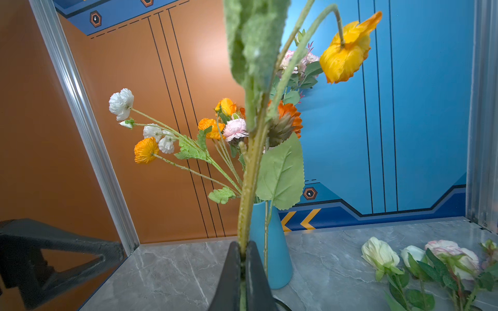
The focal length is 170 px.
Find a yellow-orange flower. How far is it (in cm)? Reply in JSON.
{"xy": [146, 148], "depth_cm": 38.7}
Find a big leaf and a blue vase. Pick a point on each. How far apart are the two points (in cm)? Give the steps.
Big leaf: at (281, 180), depth ≈ 22.6 cm
Blue vase: at (279, 257), depth ≈ 41.2 cm
Difference in the image plane ≈ 20.4 cm
Depth difference = 41.2 - 22.6 = 18.6 cm
Total distance = sqrt(difference in the image plane^2 + depth difference^2) = sqrt(20.4^2 + 18.6^2) = 27.6 cm
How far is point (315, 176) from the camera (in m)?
0.58
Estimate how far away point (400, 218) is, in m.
0.56
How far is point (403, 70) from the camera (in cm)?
47.9
